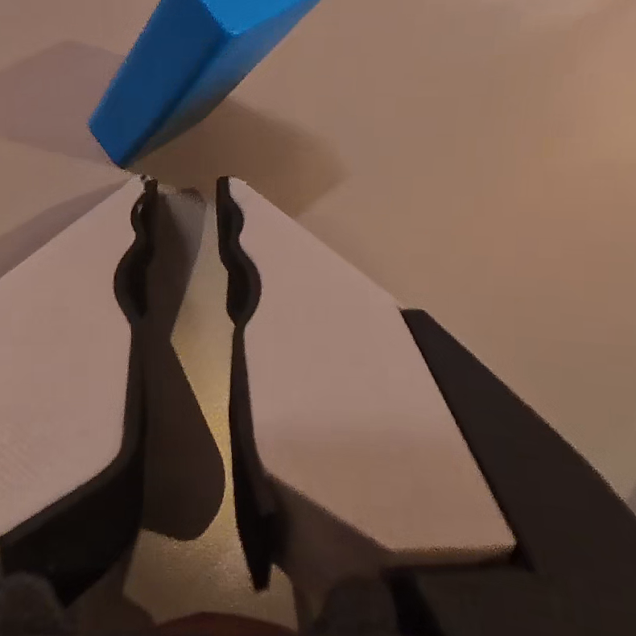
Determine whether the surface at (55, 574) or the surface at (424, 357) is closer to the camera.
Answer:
surface at (55, 574)
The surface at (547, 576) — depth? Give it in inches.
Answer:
2.8
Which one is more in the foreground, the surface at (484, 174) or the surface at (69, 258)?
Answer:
surface at (69, 258)
